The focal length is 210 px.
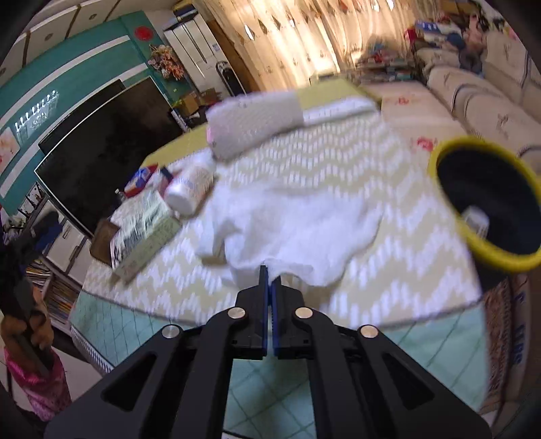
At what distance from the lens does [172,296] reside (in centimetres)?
18.6

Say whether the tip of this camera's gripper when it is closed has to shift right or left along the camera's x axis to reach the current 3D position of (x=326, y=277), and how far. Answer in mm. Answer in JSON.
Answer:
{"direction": "right", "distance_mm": 38}

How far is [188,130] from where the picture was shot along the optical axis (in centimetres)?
189.3

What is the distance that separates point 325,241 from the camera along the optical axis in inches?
6.16

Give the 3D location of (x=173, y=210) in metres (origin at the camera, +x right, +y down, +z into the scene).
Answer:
(-0.127, -0.013, 0.257)

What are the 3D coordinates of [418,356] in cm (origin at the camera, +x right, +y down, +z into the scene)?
(8.8, 8.0, 7.8)

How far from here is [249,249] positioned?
160 millimetres

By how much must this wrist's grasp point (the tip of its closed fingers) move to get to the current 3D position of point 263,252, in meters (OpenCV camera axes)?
(-0.005, -0.011, 0.035)

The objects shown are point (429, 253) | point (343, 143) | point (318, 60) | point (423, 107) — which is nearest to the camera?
point (429, 253)

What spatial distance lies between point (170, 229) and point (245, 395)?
21.0 cm

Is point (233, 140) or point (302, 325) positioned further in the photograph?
point (233, 140)

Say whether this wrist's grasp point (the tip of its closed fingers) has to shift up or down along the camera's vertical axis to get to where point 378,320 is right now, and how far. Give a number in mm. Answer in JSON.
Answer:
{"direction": "down", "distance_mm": 25}

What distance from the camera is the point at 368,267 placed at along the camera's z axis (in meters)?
0.130

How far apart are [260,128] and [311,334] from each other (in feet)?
0.967

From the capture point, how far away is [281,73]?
7.353 ft

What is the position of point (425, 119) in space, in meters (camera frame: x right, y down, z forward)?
(1.063, -0.686, 0.979)

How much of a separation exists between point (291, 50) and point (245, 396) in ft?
9.713

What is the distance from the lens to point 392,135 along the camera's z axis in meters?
0.206

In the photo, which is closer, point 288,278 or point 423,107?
point 288,278

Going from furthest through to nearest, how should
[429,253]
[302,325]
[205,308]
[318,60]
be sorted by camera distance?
[318,60]
[205,308]
[429,253]
[302,325]

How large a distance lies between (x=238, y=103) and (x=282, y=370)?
1.071 feet

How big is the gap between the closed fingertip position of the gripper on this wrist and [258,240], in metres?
0.044

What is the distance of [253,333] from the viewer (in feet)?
0.232

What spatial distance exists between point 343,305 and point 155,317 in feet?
0.594

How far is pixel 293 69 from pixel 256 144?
8.664 ft

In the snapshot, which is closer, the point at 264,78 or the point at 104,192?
the point at 104,192

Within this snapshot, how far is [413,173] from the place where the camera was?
16.1cm
